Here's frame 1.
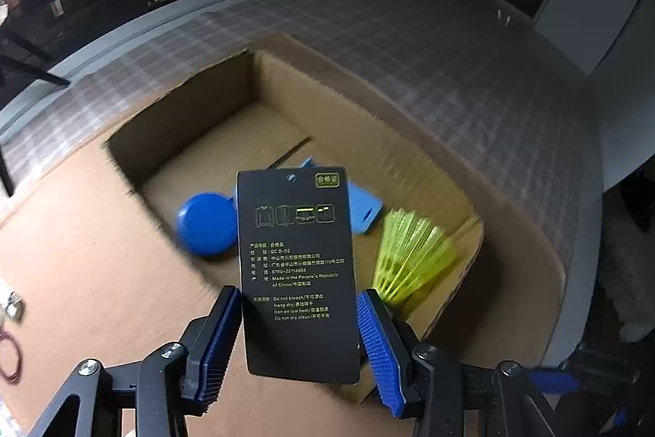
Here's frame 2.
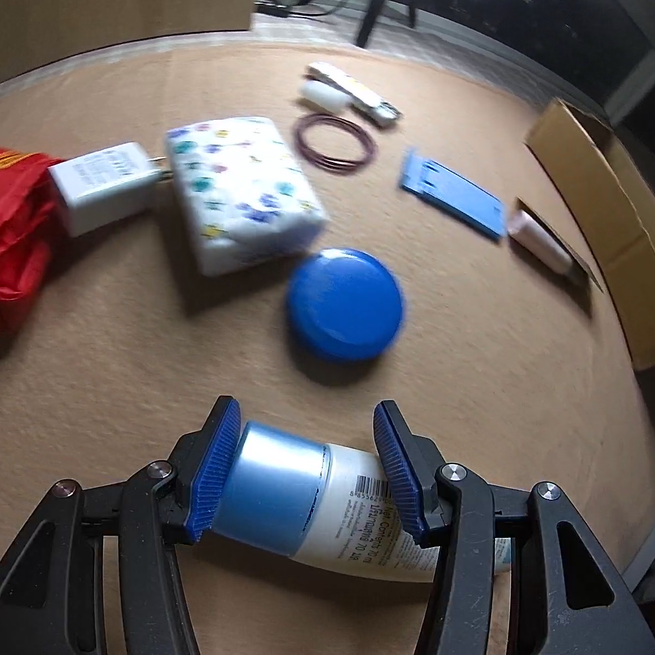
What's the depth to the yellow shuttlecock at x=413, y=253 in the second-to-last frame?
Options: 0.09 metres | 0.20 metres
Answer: 0.20 metres
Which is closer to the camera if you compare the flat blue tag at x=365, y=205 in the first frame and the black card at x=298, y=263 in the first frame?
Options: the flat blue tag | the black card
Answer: the black card
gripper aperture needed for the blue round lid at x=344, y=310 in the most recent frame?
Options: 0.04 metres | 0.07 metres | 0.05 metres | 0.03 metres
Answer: 0.05 metres
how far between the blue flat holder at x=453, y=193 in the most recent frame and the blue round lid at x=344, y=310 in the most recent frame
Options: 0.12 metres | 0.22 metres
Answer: 0.12 metres
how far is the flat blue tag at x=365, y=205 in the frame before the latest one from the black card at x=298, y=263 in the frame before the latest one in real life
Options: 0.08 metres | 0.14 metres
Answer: 0.14 metres
